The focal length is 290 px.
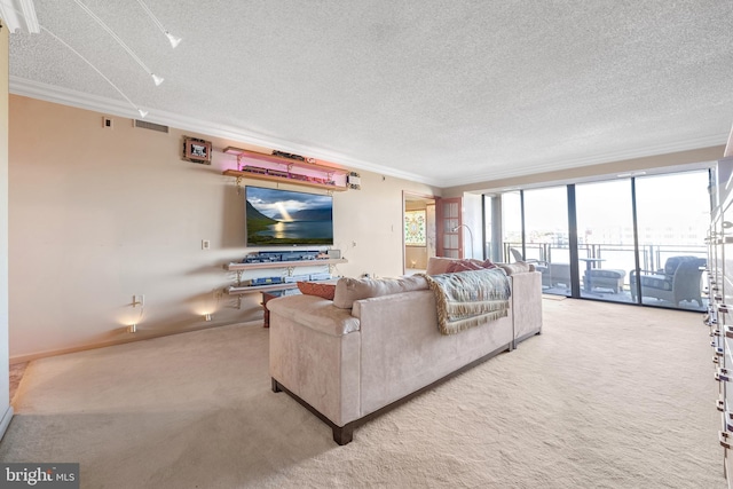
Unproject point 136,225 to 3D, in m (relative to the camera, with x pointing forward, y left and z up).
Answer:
(3.15, 2.53, 0.21)

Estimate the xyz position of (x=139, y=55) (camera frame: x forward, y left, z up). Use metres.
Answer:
(2.26, 1.80, 1.50)

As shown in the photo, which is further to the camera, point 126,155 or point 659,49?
point 126,155

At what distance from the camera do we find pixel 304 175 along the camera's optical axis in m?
4.34

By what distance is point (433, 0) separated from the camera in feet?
5.61

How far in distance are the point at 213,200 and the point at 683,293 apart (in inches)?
277

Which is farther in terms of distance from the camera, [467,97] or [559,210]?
[559,210]

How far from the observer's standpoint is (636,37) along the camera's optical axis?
2008mm

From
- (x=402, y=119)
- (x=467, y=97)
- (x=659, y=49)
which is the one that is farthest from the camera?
(x=402, y=119)

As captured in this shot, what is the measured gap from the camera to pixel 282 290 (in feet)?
12.8

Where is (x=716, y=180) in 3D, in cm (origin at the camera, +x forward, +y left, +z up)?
(404, -496, 91)

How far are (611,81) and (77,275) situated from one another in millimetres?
5419

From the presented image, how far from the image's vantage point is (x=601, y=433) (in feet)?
5.28

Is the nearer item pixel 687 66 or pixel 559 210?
pixel 687 66

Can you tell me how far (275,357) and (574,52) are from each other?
3.18 metres

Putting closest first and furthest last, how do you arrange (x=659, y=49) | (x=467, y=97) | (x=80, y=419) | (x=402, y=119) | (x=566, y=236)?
(x=80, y=419), (x=659, y=49), (x=467, y=97), (x=402, y=119), (x=566, y=236)

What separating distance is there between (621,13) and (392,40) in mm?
1446

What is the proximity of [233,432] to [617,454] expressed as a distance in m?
2.05

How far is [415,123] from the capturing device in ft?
11.6

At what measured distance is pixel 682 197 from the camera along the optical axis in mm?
4520

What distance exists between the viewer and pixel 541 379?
2.24m

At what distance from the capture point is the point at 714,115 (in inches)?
127

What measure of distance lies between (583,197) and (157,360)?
22.8 ft
